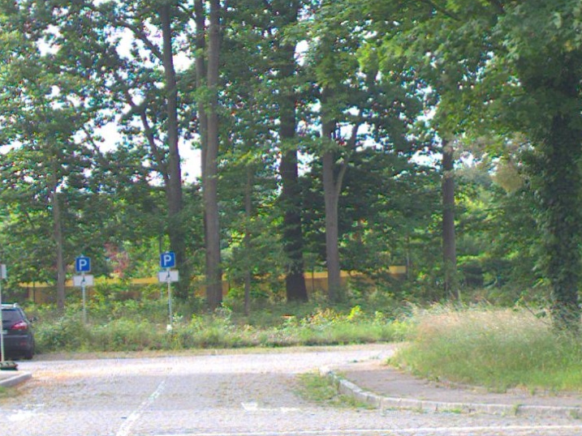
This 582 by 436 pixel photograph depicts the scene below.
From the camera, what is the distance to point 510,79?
41.1 metres

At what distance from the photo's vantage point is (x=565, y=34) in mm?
36282

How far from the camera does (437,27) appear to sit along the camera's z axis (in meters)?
40.9

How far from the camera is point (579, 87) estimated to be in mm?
39789

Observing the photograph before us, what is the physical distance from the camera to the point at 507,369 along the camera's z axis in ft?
128

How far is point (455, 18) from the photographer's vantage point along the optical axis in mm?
39976

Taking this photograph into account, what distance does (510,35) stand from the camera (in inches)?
1515

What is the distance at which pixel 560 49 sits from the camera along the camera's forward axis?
36.3 metres

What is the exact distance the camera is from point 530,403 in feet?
112
